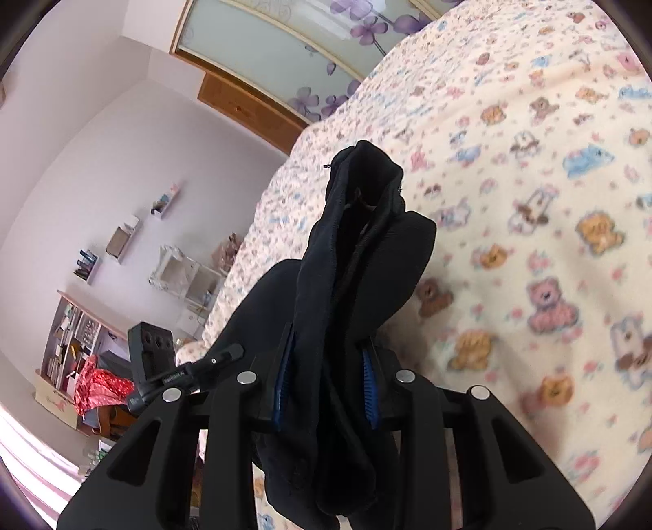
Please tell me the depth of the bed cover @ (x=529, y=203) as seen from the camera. 14.2cm
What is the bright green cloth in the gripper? The cloth in the gripper is black, not bright green, and it looks like a garment.
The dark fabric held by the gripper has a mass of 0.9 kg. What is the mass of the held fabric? The held fabric has a mass of 0.9 kg.
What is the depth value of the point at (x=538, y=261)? 12.3cm
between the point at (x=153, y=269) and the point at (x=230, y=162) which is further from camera the point at (x=230, y=162)
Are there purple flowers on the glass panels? Yes, there are.
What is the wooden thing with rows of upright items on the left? It is a bookshelf.
